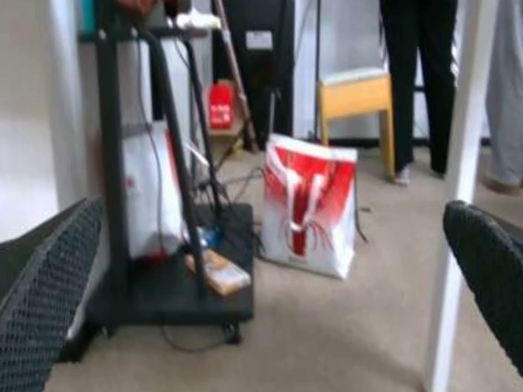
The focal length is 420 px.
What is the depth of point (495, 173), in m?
1.999
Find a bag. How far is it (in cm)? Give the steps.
Position in the image: (307, 234)
Opposite edges: (264, 204), (354, 209)
Size in the image = √((354 − 264)² + (209 − 204)²) = 90 px
Actual size ≈ 28.0 cm
Distance = focal length × actual size / size in the image = 420 × 28.0 / 90 = 130.7 cm
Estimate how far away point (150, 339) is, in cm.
103.3
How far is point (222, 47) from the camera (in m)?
2.714
